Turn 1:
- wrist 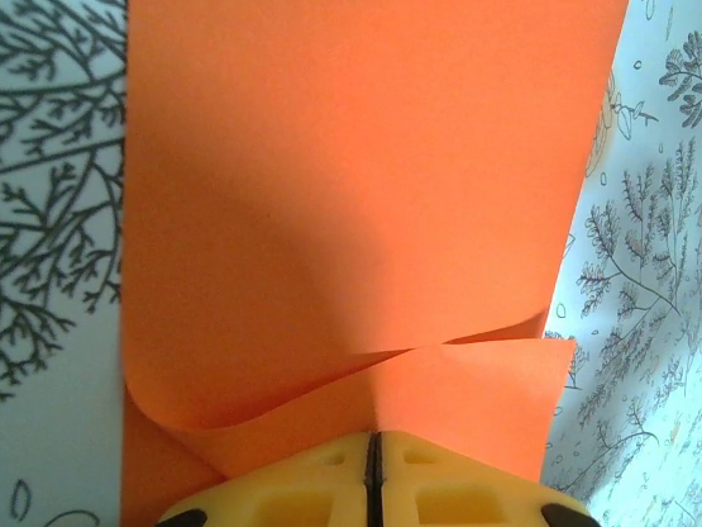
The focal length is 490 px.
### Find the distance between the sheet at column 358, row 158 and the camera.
75mm

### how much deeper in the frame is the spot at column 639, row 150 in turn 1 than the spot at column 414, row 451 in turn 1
60mm

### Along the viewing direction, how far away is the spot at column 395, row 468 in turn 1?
73mm

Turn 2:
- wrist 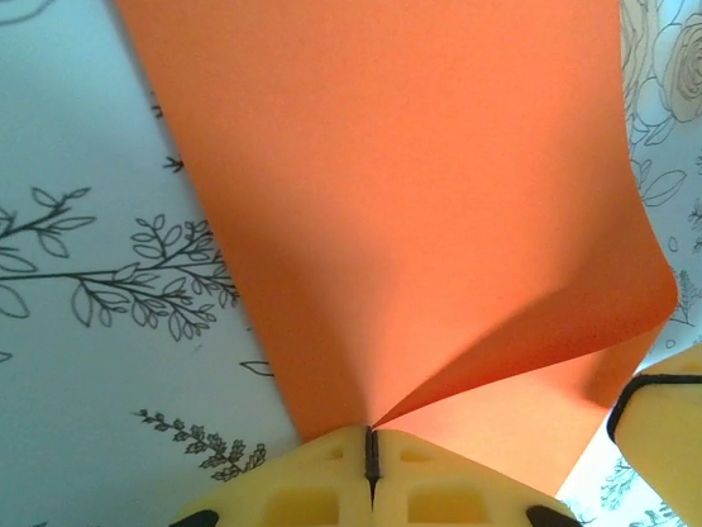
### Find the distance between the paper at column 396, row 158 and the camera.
83mm

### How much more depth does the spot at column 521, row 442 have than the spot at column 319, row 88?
50mm

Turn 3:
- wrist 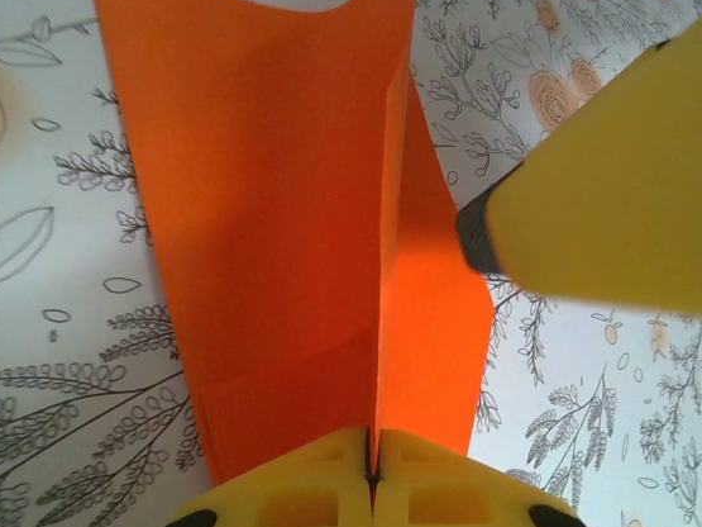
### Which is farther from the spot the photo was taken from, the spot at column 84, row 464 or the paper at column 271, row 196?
The paper at column 271, row 196

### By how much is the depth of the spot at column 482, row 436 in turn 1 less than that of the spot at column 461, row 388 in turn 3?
24mm

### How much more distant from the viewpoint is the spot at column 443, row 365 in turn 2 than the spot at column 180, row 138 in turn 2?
35mm

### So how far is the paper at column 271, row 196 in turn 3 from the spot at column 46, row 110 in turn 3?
51mm

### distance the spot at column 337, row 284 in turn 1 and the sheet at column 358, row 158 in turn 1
20mm

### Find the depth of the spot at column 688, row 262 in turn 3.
49mm

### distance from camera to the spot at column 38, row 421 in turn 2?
65mm

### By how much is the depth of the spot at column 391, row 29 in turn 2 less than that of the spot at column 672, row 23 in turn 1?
56mm

